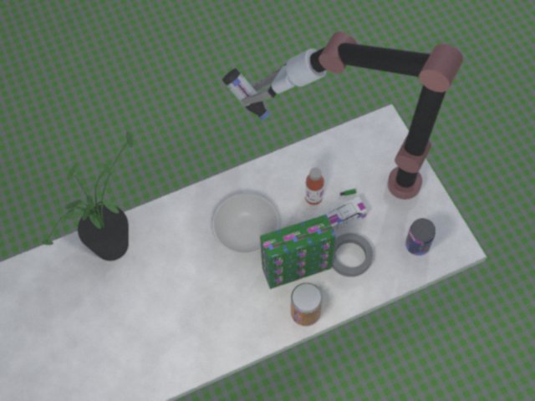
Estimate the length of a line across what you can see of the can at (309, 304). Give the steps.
Real size ≈ 7.0 cm
Edge pixels: (291, 304), (321, 304)
Apparent size = 321 - 291 = 30 px
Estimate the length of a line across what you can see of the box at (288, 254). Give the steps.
Real size ≈ 18.6 cm
Edge pixels: (262, 263), (334, 239)
Apparent size = √((334 - 262)² + (263 - 239)²) = 76 px
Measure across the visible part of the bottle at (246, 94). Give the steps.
Real size ≈ 15.9 cm
Edge pixels: (227, 72), (266, 117)
Apparent size = √((266 - 227)² + (117 - 72)²) = 60 px
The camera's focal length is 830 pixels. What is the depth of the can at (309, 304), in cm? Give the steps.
Depth = focal length · real size / apparent size = 830 · 7.0 / 30 = 193.7 cm
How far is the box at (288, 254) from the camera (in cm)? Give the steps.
Depth = focal length · real size / apparent size = 830 · 18.6 / 76 = 203.1 cm
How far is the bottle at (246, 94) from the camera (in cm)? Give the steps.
Depth = focal length · real size / apparent size = 830 · 15.9 / 60 = 219.9 cm
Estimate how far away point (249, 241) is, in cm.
211.4
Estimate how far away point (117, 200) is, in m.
3.04
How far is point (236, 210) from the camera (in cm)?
213.8
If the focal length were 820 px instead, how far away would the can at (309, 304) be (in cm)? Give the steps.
Depth = focal length · real size / apparent size = 820 · 7.0 / 30 = 191.3 cm
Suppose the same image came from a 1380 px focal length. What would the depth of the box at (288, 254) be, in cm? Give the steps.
Depth = focal length · real size / apparent size = 1380 · 18.6 / 76 = 337.7 cm
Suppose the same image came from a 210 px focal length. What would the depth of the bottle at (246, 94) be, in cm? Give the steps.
Depth = focal length · real size / apparent size = 210 · 15.9 / 60 = 55.6 cm
